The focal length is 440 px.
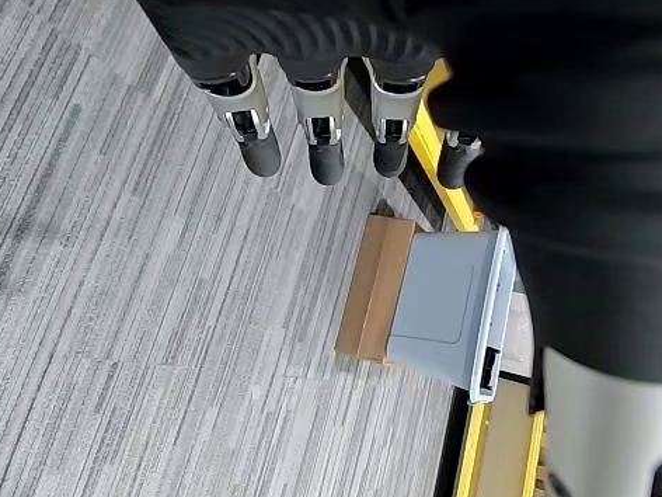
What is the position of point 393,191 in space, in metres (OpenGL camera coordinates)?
(0.157, 0.142, -1.098)

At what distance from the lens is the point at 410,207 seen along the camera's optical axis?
1.19m

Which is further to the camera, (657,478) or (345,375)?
(345,375)

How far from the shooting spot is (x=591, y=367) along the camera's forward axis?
0.06 m

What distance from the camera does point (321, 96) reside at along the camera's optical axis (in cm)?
14.7

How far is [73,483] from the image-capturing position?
54.6 cm

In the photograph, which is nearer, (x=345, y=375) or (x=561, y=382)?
(x=561, y=382)

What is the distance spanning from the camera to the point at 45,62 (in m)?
0.48

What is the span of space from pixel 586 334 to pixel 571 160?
2.5 cm

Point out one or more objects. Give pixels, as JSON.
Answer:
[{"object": "box", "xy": [445, 309]}]

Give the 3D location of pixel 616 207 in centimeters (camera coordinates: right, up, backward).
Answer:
(3.3, 0.5, -5.0)

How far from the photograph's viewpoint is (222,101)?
133 mm

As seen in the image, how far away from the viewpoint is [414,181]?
1.19 m

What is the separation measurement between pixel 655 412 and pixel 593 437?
1.0 cm

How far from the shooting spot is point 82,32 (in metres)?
0.50

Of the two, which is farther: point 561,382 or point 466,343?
point 466,343

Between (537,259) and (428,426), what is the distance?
1656 millimetres

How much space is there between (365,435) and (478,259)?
1.938 feet
